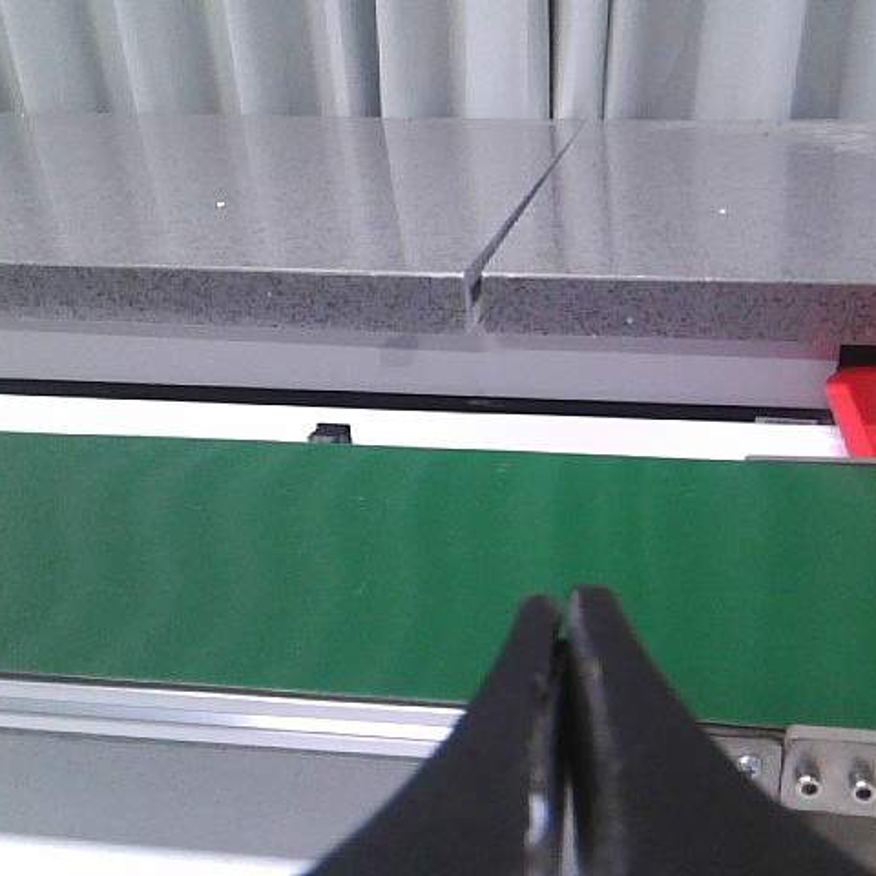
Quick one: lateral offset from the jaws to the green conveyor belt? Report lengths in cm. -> 7.4 cm to the right
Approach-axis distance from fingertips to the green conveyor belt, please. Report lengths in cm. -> 16.5 cm
